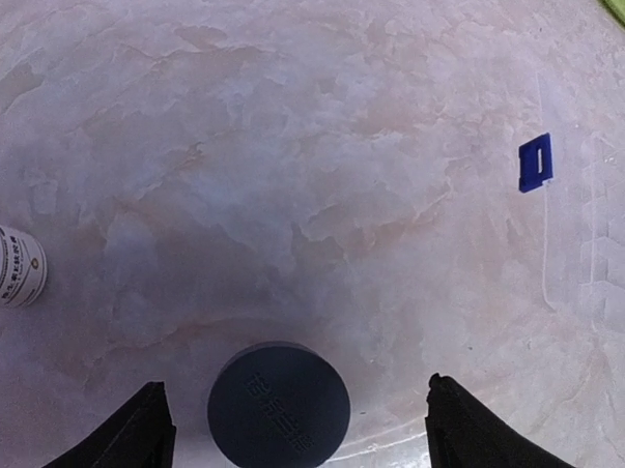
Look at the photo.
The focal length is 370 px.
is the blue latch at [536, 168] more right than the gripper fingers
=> Yes
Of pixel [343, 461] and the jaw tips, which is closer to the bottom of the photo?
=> Pixel [343, 461]
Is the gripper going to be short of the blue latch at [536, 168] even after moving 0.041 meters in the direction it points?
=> Yes
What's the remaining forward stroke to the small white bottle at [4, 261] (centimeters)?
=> 2.3 centimeters
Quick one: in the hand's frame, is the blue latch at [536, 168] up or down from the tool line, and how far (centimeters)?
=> Up: 4.7 centimeters
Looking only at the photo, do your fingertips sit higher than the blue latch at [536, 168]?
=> No
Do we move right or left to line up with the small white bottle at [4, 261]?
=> Left
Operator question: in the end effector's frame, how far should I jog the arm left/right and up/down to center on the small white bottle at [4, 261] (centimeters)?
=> Left: 10.5 centimeters, up: 2.9 centimeters
